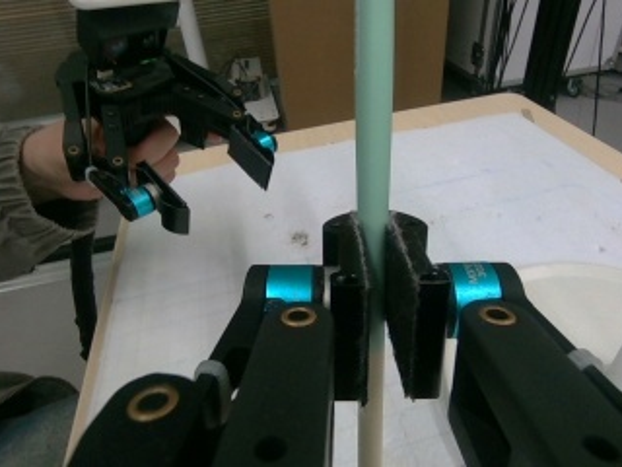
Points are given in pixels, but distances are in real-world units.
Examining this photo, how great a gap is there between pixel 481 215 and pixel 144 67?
1.021 feet

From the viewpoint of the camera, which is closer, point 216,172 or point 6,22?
point 216,172

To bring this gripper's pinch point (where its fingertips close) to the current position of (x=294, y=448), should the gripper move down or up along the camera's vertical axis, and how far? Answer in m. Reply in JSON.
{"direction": "down", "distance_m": 0.017}

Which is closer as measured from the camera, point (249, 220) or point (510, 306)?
point (510, 306)

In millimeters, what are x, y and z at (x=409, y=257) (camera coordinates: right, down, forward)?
(20, 5, 85)

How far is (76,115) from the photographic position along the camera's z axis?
244mm

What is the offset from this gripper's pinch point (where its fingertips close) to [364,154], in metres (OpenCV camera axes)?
(-0.002, -0.024, -0.017)

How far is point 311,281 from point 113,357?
285mm

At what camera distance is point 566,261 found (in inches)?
13.34

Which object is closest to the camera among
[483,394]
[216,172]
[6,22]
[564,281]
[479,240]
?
[483,394]

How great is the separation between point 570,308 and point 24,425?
0.458 metres

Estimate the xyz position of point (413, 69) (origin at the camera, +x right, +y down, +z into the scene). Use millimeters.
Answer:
(453, -728, 1849)

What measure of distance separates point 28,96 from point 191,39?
1047 mm

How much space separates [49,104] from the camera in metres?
2.385

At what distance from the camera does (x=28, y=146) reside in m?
0.311

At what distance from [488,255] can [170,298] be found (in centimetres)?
27.2

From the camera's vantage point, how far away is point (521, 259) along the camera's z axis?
0.347m

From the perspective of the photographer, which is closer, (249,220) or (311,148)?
(249,220)

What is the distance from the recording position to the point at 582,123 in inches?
75.20

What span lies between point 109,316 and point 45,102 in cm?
252.8

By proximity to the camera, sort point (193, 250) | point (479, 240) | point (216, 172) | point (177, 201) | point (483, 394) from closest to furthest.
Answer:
point (483, 394) < point (177, 201) < point (479, 240) < point (193, 250) < point (216, 172)

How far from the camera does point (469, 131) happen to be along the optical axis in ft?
1.762

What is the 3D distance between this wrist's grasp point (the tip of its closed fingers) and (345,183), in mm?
362

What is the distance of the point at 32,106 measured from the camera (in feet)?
7.765

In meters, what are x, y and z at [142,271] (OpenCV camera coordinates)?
(-0.152, 0.034, 0.389)

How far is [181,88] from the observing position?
0.278 m

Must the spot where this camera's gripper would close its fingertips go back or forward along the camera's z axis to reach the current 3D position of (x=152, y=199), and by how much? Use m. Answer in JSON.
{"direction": "forward", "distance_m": 0.121}
